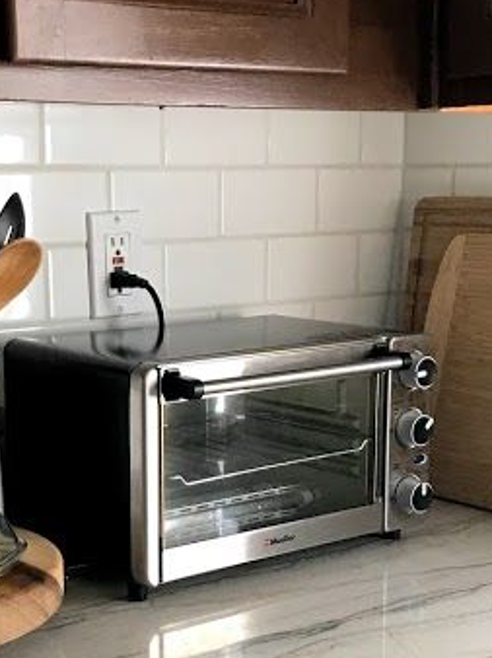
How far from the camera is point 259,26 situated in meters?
1.32

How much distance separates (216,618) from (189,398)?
0.22 metres

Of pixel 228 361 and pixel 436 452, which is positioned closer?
pixel 228 361

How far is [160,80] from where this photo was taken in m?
1.28

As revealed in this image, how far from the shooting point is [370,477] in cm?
148

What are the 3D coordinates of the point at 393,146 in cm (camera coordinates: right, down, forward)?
(20, -24, 185)

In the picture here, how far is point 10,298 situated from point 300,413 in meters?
0.34

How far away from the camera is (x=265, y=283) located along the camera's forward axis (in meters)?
1.74

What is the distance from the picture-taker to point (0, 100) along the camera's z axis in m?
1.19

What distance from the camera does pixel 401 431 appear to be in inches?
57.6

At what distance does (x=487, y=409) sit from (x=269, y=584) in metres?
0.41

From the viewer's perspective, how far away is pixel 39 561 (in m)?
1.20

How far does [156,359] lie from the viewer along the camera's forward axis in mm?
1300

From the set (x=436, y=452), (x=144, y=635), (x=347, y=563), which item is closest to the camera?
(x=144, y=635)

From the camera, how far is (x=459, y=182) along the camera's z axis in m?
1.78

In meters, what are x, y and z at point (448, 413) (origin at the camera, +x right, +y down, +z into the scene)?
(0.25, 0.11, 1.68)

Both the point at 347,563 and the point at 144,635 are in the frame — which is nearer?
the point at 144,635

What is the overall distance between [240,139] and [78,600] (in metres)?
0.64

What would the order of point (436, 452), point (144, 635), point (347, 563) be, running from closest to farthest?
point (144, 635) → point (347, 563) → point (436, 452)

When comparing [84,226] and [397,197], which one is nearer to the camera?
[84,226]

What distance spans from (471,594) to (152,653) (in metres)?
0.35

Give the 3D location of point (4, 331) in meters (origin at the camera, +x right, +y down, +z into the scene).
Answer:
(-0.27, 0.00, 1.49)

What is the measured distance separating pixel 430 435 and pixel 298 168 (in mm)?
402
